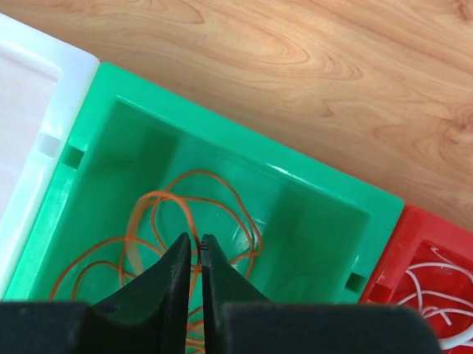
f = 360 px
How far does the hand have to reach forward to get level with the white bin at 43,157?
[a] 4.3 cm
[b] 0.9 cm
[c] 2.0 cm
b
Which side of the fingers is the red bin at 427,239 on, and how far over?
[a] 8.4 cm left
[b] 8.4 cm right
b
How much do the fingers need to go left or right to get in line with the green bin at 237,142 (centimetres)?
1.5 cm right
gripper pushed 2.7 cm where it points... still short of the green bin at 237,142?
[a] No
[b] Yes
a
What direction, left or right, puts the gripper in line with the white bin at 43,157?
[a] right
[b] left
b
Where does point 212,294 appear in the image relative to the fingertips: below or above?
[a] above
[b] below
b
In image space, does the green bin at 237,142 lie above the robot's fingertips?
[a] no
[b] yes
b
